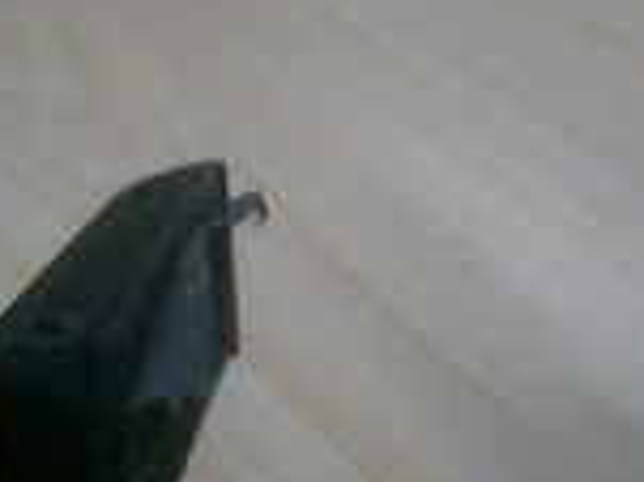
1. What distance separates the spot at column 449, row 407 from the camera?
Around 13.5 centimeters
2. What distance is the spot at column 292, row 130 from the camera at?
Around 16.8 centimeters
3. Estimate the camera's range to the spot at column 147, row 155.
Around 17.5 centimeters
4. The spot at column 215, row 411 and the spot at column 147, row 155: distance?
Around 5.3 centimeters
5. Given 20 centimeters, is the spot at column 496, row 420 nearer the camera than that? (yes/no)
Yes
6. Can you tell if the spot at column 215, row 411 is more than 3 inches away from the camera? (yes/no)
Yes
